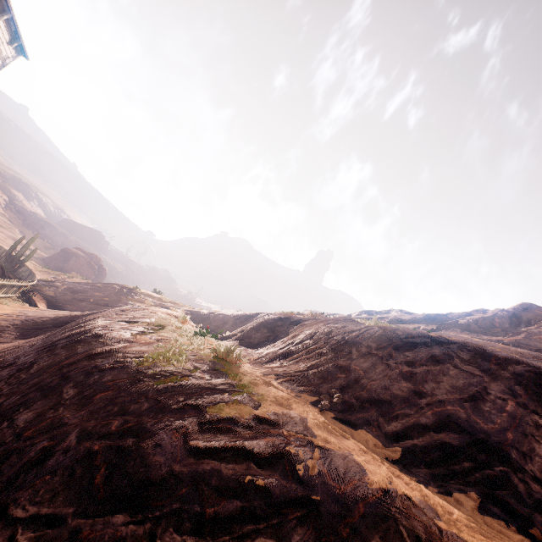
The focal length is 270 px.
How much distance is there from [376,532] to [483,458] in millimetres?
2785

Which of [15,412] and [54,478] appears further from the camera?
[15,412]

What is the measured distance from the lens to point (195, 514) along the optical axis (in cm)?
203

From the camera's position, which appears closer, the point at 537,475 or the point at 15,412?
the point at 15,412

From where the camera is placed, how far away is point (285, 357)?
707 cm

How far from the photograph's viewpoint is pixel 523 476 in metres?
3.48

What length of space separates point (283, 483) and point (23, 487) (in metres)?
2.19

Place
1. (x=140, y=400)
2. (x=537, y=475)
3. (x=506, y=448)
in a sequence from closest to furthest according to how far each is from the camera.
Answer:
(x=140, y=400) → (x=537, y=475) → (x=506, y=448)

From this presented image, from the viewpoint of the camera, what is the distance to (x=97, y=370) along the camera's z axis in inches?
149

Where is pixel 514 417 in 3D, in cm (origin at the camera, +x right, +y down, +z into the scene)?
(385, 233, 429)

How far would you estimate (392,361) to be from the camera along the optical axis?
5660 mm

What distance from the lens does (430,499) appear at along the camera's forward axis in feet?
8.32

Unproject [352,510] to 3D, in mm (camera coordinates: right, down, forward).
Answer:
(661, 1935, 2191)

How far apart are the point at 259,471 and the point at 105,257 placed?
265ft

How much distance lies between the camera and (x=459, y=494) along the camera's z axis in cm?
325

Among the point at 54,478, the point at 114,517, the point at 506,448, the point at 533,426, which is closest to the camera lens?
the point at 114,517

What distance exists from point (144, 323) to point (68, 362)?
2174 mm

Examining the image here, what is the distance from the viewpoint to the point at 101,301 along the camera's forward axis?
1997 centimetres

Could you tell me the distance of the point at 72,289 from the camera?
2053 centimetres

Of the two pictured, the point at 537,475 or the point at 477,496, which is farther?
the point at 537,475

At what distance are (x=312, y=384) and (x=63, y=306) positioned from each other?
1908 centimetres

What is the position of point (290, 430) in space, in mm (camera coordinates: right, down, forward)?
(210, 1759, 2986)

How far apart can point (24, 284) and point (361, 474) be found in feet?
61.7
